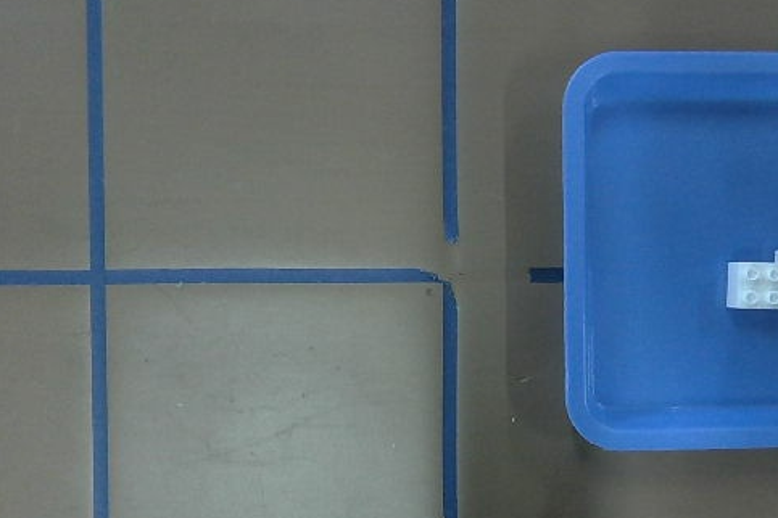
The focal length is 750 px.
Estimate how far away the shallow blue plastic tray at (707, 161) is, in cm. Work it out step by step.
Actual span ≈ 26.4 cm
Edges: (769, 53), (769, 446)
Span in the image = 446 − 53 = 393 px
Distance = focal length × actual span / span in the image = 750 × 26.4 / 393 = 50.4 cm
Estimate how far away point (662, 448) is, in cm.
50.3
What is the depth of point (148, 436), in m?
0.517
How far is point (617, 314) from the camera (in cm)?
52.8
